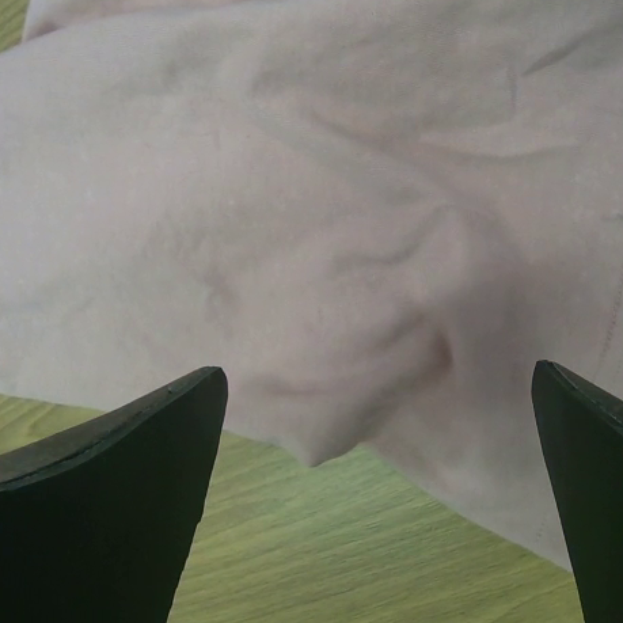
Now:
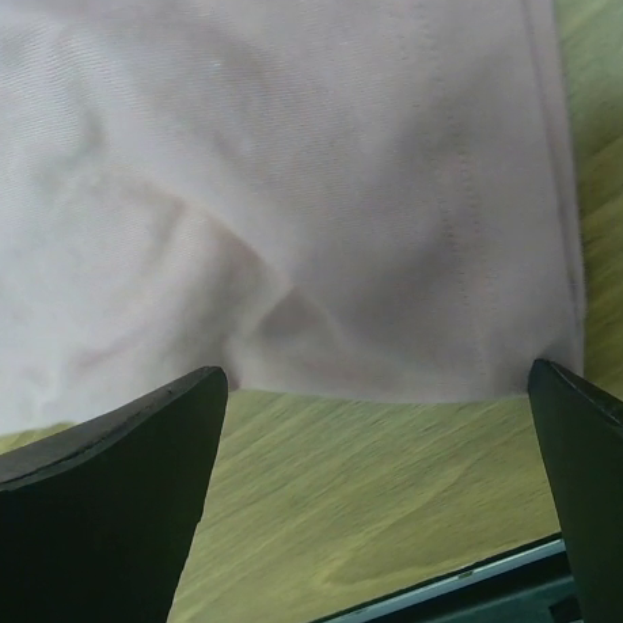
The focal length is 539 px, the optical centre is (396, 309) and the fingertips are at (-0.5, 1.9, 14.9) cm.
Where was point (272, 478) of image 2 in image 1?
[343, 581]
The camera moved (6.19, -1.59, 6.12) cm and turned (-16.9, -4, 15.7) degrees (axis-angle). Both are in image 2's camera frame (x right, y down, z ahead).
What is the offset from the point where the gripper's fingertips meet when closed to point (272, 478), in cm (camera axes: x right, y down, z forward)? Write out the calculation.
Same point in image 1: (343, 581)
Lens distortion: small
With the camera's turn undone = (343, 581) rotated by (16.9, 4, -15.7) degrees = (432, 403)
Shift in x = 432 - 272 = 160 px
Pixels from centre = 432 - 396 = 36 px
Depth = (focal length × move right - pixels from centre × move ahead) / shift = (539 × 6.19 - 36 × 6.12) / 160 = (3336.41 - 220.32) / 160 = 3116.09 / 160 = 19.5 cm
Right of the camera = (x - centre x) × depth / focal length = (272 - 396) × 19.5 / 539 = -4.5 cm
Down from the camera = (y - centre y) × depth / focal length = (478 - 309) × 19.5 / 539 = 6.1 cm
From the fingertips = (right, down, depth) - fingertips = (-4.5, 6.1, 19.5) - (-0.5, 1.9, 14.9) = (-4.0, 4.2, 4.6) cm
Between the fingers? no
